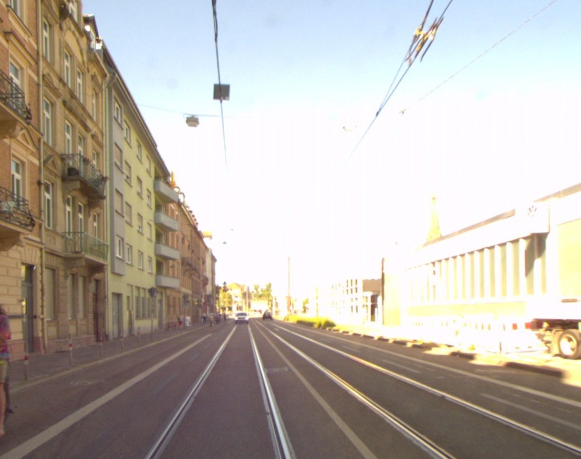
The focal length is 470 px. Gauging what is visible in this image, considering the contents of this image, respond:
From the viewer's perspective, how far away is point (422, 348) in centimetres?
1867

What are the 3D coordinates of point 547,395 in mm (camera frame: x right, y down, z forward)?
(4823, 3182, 8911)

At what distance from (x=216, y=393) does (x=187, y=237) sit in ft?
178

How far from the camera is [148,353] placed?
18596 mm

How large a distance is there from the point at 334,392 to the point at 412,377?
9.44ft

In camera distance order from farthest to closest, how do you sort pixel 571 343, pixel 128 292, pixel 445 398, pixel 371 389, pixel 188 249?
pixel 188 249 → pixel 128 292 → pixel 571 343 → pixel 371 389 → pixel 445 398

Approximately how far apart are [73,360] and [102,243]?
10512 millimetres

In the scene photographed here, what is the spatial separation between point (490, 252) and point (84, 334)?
20.6 m

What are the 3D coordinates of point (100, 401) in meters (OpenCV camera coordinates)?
(-3.67, 3.28, 8.20)

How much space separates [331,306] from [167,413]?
5905 cm

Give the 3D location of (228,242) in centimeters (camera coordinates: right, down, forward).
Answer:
(-676, 158, 4901)

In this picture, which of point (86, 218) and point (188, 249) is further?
point (188, 249)

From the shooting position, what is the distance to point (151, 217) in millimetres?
38521

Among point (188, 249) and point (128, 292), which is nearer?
point (128, 292)

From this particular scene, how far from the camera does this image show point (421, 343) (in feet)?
68.4

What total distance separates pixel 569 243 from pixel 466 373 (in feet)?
31.3

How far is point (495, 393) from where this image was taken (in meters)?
9.01

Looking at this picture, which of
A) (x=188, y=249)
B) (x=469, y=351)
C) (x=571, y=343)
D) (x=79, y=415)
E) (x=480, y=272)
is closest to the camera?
(x=79, y=415)

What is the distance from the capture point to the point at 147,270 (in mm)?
35754

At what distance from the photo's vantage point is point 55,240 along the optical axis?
18.5 metres

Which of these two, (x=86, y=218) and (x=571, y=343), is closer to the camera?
(x=571, y=343)

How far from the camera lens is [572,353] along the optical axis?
43.0 ft

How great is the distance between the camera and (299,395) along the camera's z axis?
347 inches
